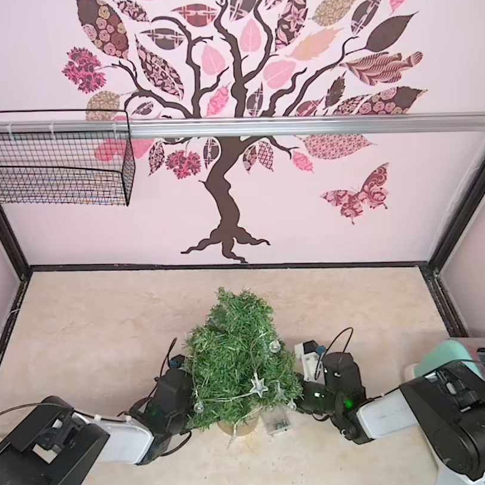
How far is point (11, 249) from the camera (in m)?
1.188
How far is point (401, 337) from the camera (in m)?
1.087
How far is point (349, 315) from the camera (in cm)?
113.2
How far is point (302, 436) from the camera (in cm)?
92.3
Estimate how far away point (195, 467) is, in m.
0.881
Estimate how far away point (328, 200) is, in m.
1.149
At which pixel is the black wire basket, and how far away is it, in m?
(98, 169), 0.829 m
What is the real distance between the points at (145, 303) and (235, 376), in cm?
52.9
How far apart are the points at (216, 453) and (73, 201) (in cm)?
59.6
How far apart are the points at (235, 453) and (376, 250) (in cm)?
72.4
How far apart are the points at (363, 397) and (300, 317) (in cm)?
35.2
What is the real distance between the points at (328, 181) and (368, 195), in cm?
12.6
